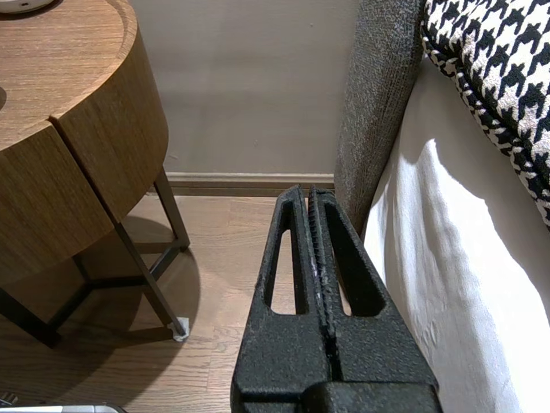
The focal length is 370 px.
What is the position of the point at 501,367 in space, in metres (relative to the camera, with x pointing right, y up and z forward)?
(0.143, -0.102, 0.235)

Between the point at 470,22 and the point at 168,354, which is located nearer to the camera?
the point at 470,22

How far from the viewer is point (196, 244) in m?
0.931

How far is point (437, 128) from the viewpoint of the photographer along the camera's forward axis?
1.132 ft

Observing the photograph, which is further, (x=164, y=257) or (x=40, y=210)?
(x=164, y=257)

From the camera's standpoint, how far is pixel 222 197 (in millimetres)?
1022

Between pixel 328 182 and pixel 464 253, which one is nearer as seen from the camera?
pixel 464 253

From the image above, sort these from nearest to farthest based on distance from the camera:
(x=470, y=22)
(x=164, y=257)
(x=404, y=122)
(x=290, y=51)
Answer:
(x=470, y=22), (x=404, y=122), (x=290, y=51), (x=164, y=257)

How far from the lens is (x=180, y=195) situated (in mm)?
1028

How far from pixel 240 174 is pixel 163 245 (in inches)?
10.38

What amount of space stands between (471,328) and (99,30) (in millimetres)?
490

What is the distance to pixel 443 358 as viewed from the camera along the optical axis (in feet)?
0.987

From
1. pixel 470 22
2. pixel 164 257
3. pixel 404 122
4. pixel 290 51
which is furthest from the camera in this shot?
pixel 164 257

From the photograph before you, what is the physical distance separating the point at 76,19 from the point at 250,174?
0.507m

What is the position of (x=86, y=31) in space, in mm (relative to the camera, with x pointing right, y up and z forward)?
(-226, 209, 434)

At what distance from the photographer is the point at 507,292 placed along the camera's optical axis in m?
0.248

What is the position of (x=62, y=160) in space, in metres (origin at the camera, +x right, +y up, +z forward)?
(-0.201, 0.043, 0.341)

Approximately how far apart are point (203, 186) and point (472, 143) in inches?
29.78

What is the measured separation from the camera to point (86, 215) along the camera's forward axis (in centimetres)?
39.7

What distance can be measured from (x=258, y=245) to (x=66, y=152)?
622 millimetres

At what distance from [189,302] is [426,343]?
0.603m

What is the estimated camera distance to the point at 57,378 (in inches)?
28.61

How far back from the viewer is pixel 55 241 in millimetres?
387
